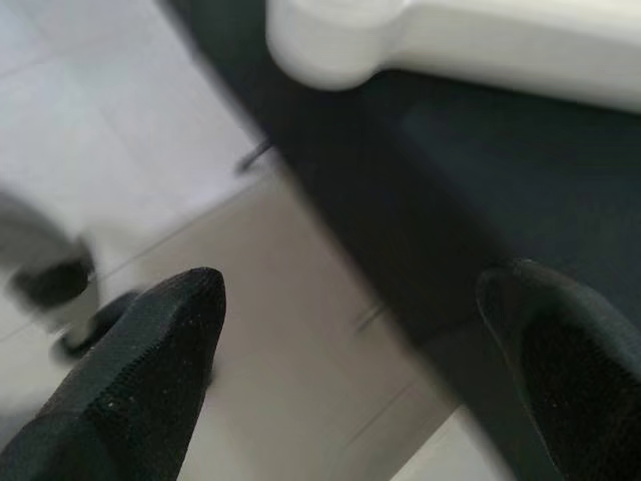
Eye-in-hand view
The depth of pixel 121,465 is 2.4 in.
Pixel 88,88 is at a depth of 34.0 in.
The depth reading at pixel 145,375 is 2.5 in.
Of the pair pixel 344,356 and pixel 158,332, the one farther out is pixel 344,356.
